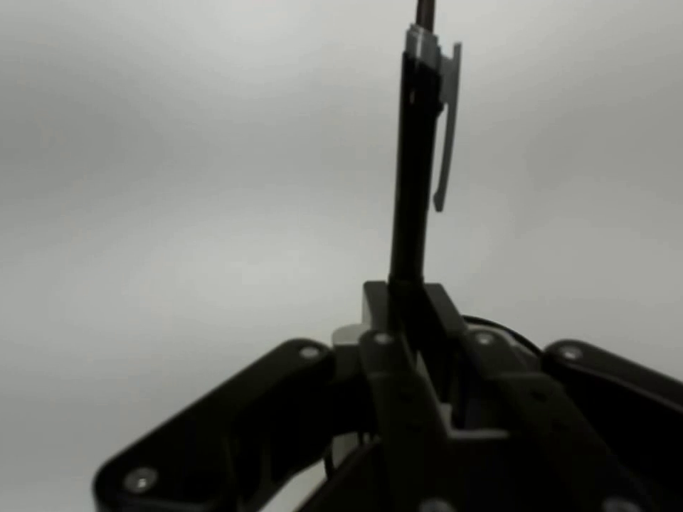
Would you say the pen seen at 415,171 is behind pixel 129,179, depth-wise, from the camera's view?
No.
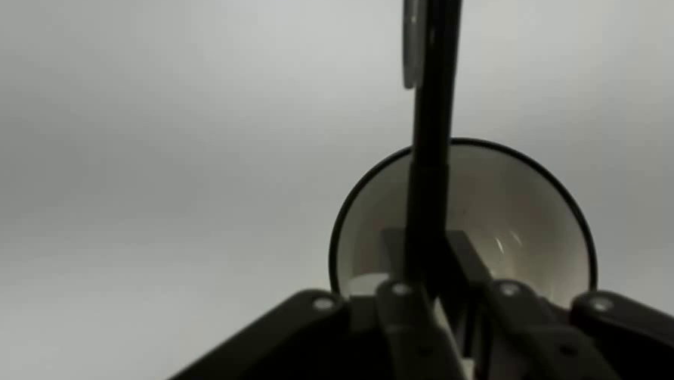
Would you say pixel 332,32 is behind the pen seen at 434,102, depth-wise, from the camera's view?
Yes.
